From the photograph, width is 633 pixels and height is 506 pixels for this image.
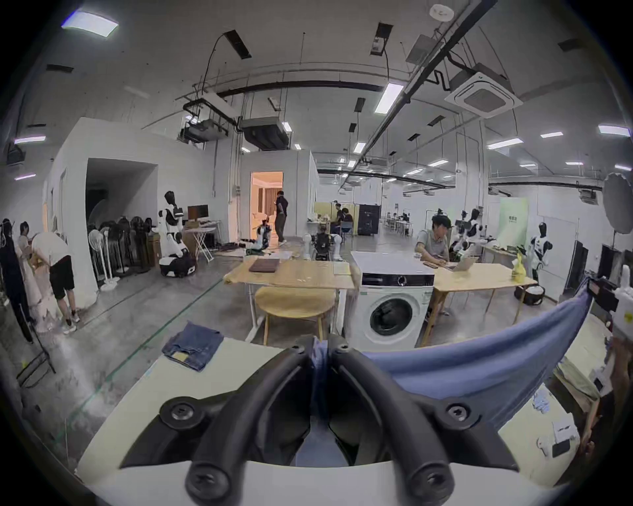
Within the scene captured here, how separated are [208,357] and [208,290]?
2.159 m

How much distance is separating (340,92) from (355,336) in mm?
6726

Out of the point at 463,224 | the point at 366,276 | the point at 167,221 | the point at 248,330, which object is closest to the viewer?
the point at 366,276

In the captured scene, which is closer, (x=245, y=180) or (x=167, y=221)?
(x=167, y=221)

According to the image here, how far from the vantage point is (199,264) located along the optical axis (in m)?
3.615

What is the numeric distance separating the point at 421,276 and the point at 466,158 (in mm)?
6328

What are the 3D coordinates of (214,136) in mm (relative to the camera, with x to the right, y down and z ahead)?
(-3007, -3434, 4284)

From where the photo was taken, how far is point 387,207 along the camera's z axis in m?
7.413

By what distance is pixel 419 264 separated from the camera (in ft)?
4.673

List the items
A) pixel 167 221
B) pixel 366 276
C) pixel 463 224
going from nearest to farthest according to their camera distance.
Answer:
pixel 366 276
pixel 167 221
pixel 463 224

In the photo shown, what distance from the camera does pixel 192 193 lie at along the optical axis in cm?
439.2

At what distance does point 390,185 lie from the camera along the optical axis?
7203 millimetres

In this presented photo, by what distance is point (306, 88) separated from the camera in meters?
4.392

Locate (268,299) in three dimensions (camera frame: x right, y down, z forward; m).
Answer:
(-0.434, 0.416, 1.624)

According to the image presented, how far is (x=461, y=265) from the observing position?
1.529 meters

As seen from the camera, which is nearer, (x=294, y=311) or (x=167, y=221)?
(x=294, y=311)

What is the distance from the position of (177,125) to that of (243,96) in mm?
2146

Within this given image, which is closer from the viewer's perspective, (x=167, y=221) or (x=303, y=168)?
(x=167, y=221)

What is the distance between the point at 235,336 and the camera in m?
1.685

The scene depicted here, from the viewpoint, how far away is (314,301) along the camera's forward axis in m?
1.623

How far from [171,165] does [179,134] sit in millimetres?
1230

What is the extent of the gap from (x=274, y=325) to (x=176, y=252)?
93.68 inches

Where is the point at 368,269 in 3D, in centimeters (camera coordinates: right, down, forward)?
(36.3, 11.3, 127.7)
